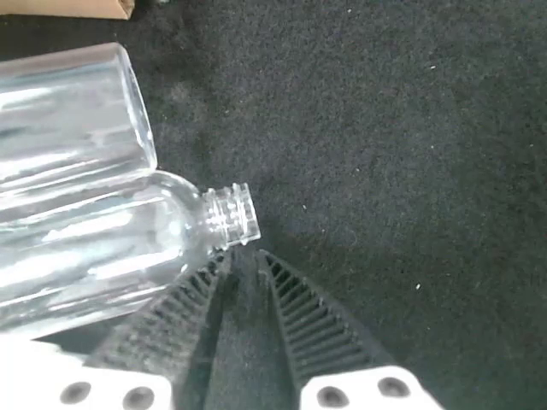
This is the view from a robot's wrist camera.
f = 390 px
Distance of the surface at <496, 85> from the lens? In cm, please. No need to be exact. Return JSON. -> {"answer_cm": 15}
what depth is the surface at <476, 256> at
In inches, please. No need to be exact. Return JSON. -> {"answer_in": 6}
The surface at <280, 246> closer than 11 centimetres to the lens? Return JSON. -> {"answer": false}
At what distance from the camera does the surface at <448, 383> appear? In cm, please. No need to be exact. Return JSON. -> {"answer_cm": 14}
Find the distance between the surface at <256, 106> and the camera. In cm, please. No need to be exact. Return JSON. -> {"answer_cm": 15}
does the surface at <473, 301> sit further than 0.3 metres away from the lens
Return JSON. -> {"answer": false}
